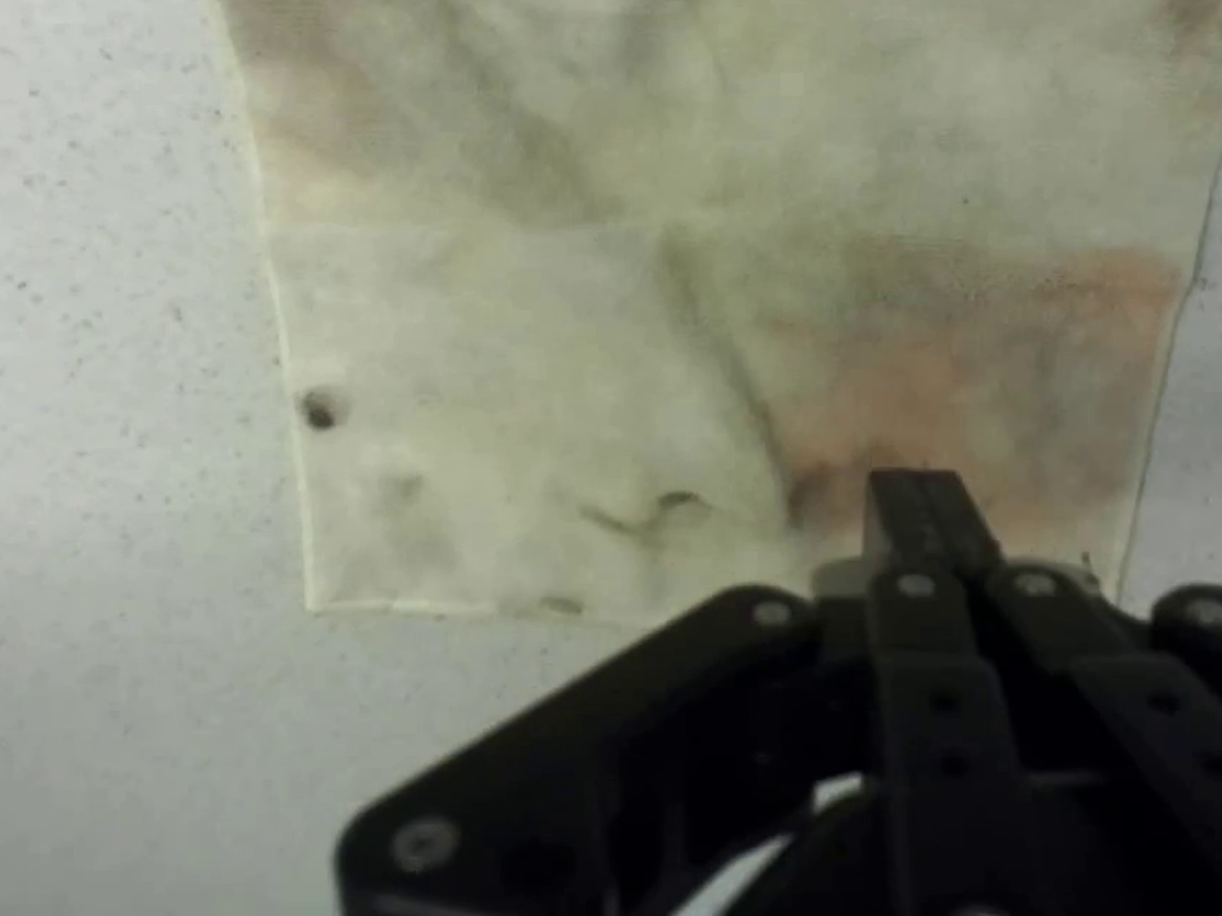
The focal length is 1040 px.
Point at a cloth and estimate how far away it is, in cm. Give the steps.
Position in the image: (741, 158)
Edges: (267, 256), (1195, 256)
Size in the image = 1195 - 267 = 928 px
Actual size ≈ 28.4 cm
Depth = focal length × actual size / size in the image = 1040 × 28.4 / 928 = 31.8 cm
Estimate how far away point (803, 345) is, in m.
0.330
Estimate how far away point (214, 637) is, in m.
0.398
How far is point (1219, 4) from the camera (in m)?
0.281
